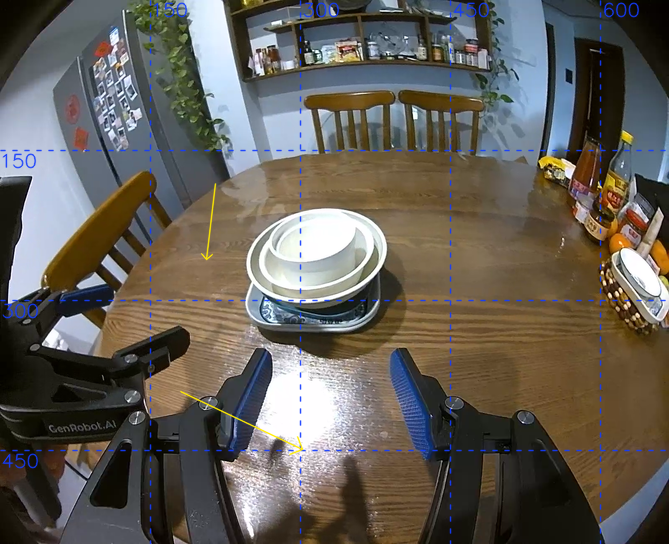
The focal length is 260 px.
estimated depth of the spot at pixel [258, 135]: 1255 mm
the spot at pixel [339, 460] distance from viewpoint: 175 mm
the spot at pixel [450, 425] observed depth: 72 mm
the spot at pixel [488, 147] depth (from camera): 1160 mm
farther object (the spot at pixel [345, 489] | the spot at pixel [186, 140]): the spot at pixel [186, 140]
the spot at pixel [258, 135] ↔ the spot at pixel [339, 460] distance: 1538 mm
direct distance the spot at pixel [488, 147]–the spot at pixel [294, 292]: 1581 mm
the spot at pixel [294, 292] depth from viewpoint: 218 mm
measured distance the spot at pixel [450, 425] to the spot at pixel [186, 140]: 1458 mm
